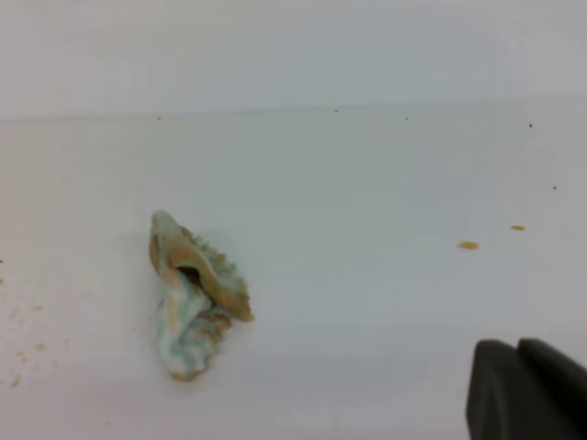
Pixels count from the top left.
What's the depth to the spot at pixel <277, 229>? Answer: It's about 43.0 centimetres away.
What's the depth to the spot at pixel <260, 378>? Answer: It's about 31.7 centimetres away.
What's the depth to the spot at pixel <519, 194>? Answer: It's about 47.5 centimetres away.
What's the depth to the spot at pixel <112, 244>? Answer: It's about 41.7 centimetres away.
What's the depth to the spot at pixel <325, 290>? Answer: It's about 37.5 centimetres away.
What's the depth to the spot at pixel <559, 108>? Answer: It's about 61.2 centimetres away.
